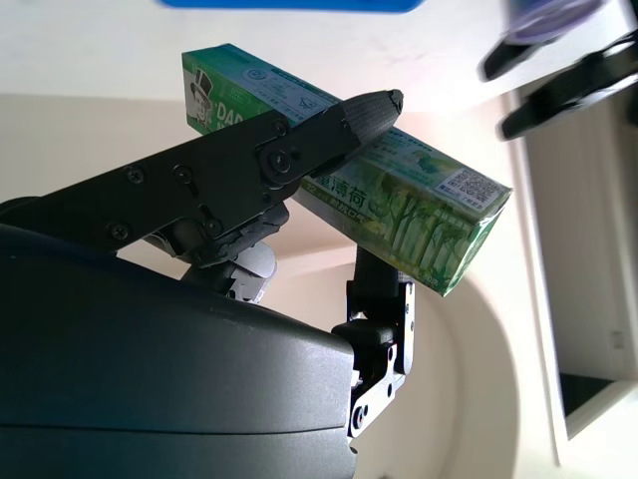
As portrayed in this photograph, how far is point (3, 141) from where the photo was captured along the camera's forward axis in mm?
489

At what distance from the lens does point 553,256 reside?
127.8cm

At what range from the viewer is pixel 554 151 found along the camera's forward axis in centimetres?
120.3

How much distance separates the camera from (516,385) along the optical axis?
0.903 meters

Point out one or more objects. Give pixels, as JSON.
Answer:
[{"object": "green box", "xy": [398, 211]}]

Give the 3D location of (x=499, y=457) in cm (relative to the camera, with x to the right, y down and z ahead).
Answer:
(43.5, 54.6, 97.8)

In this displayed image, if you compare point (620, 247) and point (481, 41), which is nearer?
point (481, 41)

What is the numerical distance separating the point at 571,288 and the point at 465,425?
0.650 meters

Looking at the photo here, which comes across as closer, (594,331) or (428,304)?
(428,304)

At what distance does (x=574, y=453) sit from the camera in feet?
3.701

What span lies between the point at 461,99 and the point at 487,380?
67.2 centimetres

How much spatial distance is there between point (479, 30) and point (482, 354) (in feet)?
2.513

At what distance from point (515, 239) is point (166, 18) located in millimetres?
1076

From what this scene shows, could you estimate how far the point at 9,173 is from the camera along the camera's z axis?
0.523 metres

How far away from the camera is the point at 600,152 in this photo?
117.0 centimetres

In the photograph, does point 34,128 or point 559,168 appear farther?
point 559,168

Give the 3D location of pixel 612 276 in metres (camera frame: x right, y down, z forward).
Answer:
(0.916, 0.117, 1.246)

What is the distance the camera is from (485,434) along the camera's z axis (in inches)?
38.76
